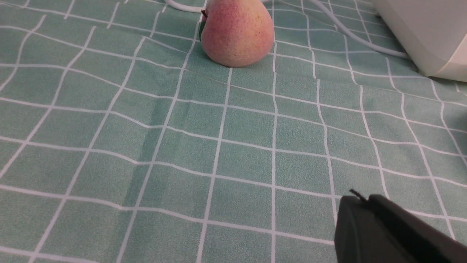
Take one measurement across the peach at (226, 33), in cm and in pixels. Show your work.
Physical size ~ 7.3 cm
Edge pixels: (200, 33), (274, 33)
Size in the image = 274 - 200 = 74 px
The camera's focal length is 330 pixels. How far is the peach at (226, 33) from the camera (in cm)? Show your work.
Distance = focal length * physical size / size in the image = 330 * 7.3 / 74 = 32.6 cm
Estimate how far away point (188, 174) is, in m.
0.236
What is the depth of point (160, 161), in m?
0.238
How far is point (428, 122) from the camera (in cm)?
35.1
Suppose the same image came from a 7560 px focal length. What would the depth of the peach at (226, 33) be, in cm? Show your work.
Distance = focal length * physical size / size in the image = 7560 * 7.3 / 74 = 745.8 cm
